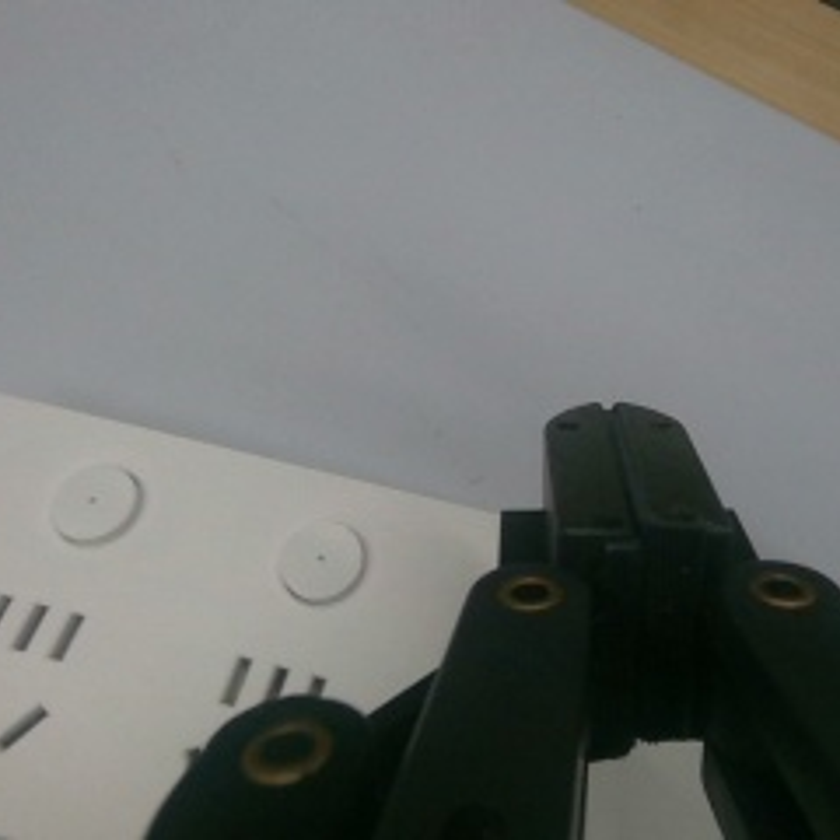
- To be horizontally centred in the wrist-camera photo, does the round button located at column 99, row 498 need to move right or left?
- right
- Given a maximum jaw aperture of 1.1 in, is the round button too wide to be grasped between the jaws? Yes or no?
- no
